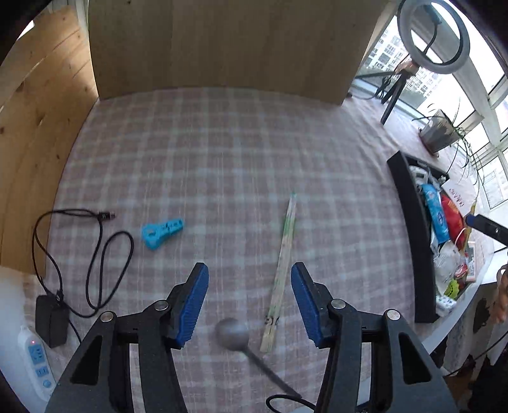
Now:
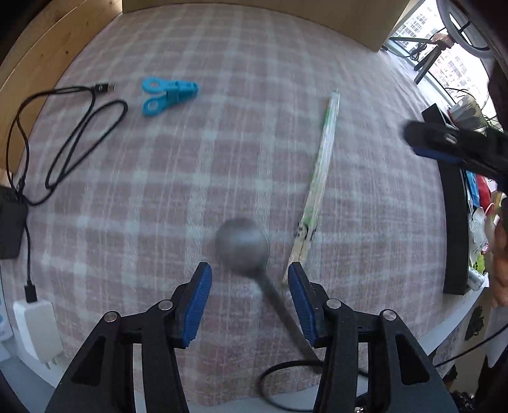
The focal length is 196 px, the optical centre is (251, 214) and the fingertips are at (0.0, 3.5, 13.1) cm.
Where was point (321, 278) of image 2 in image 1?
[286, 345]
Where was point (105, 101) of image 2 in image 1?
[112, 230]
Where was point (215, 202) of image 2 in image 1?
[211, 310]
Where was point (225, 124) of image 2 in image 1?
[208, 253]
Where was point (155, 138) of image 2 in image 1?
[162, 269]
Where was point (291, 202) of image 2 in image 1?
[261, 302]
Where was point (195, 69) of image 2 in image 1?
[177, 196]
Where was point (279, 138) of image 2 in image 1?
[248, 256]
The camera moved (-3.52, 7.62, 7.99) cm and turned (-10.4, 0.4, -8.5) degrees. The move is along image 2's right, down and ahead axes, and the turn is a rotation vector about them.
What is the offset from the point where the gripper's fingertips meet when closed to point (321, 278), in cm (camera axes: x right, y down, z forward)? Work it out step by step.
Match in image 1: (286, 345)
Lens distortion: large, but it mostly cancels out here
With the camera's turn undone = (286, 345) rotated by (10.4, -0.4, 8.5) degrees = (266, 302)
Shift in x = 266 − 321 = -55 px
Pixels from centre = 266 − 251 = 15 px
Depth = (focal length × move right − pixels from centre × move ahead) ÷ shift = (196 × (-3.52) − 15 × 7.99) ÷ (-55) = (-689.92 − 119.85) ÷ (-55) = -809.77 ÷ (-55) = 14.7 cm
Right of the camera ≈ 5.7 cm
Down from the camera ≈ 5.3 cm
Offset = (right, down, depth) − fingertips = (5.7, 5.3, 14.7) − (0.0, 3.5, 13.1) = (5.7, 1.8, 1.6) cm
Between the fingers? no
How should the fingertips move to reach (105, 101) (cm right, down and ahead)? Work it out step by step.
Match in image 1: (112, 230)
Lens distortion: too large to triangulate
Depth by eye ≈ 14.6 cm
Right of the camera ≈ -16.5 cm
Down from the camera ≈ -12.7 cm
Offset = (right, down, depth) − fingertips = (-16.5, -12.7, 14.6) − (0.0, 3.5, 13.1) = (-16.5, -16.2, 1.5) cm
Between the fingers? no
